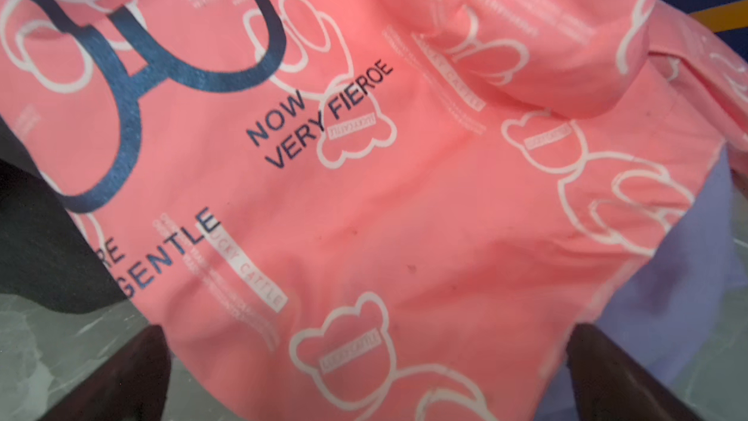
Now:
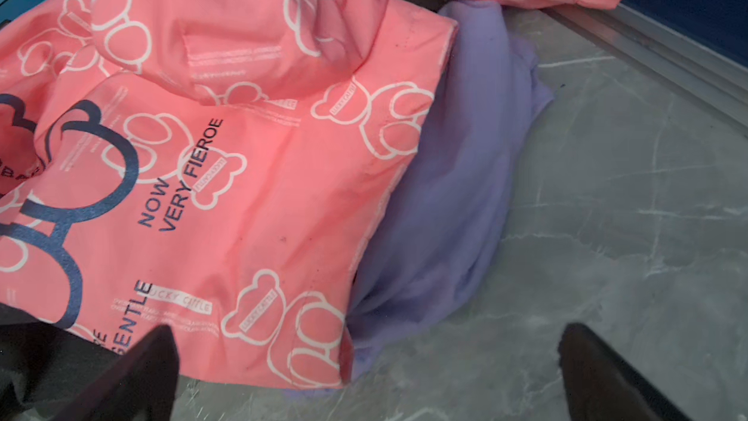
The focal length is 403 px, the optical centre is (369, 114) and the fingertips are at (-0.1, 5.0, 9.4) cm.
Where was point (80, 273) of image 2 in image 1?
[138, 151]
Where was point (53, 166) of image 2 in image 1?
out of view
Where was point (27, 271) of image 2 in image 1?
[72, 102]
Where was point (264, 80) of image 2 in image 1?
[541, 60]
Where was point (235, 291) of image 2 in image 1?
[325, 302]
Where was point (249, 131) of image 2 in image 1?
[416, 103]
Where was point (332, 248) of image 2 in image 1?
[501, 322]
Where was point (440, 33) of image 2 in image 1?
[709, 135]
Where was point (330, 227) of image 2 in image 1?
[494, 288]
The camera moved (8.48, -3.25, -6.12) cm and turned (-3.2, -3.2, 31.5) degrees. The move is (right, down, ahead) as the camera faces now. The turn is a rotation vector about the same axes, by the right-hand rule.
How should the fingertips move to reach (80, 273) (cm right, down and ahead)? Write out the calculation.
In image 1: (138, 151)
Lens distortion: small
Without the rotation = (138, 151) rotated by (3.2, 3.2, -31.5) degrees = (213, 234)
Disparity in x = 213 − 80 = 133 px
Pixels from centre = 213 − 369 = -156 px
Depth = (focal length × move right − pixels from centre × move ahead) ÷ disparity = (403 × 8.48 − (-156) × (-6.12)) ÷ 133 = (3417.44 − 954.72) ÷ 133 = 2462.72 ÷ 133 = 18.5 cm
Right of the camera ≈ -13.3 cm
Down from the camera ≈ 6.8 cm
From the fingertips = (right, down, depth) − fingertips = (-13.3, 6.8, 18.5) − (-0.1, 5.0, 9.4) = (-13.2, 1.8, 9.1) cm
If I closed now, would that point be between the fingertips? no
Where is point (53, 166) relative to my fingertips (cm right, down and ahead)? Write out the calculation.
In image 1: out of view, so can't triangulate
Estimated depth ≈ 19.4 cm
Right of the camera ≈ -15.2 cm
Down from the camera ≈ 2.3 cm
From the fingertips = (right, down, depth) − fingertips = (-15.2, 2.3, 19.4) − (-0.1, 5.0, 9.4) = (-15.1, -2.7, 10.0) cm
If I closed now, would that point be between the fingertips? no
